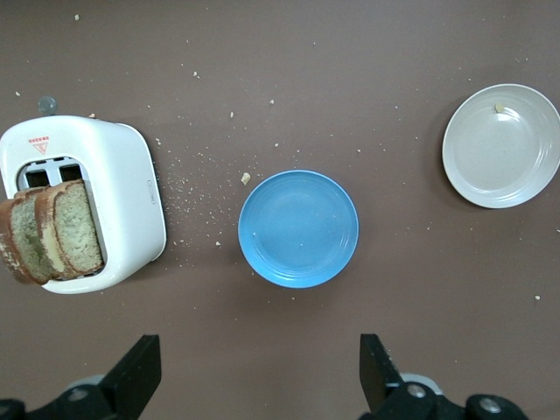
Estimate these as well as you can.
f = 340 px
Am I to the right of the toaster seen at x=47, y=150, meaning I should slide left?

yes

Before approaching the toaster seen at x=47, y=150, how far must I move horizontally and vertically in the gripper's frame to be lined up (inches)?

10.6 in left, 4.6 in up

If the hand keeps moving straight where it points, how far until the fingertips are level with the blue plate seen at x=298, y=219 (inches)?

approximately 16.3 in

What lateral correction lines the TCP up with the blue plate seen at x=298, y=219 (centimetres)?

3.6 cm right

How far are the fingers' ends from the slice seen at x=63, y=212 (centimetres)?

approximately 31.0 cm

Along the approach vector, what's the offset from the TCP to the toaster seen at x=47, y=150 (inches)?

approximately 9.7 in

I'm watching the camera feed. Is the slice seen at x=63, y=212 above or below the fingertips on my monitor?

above

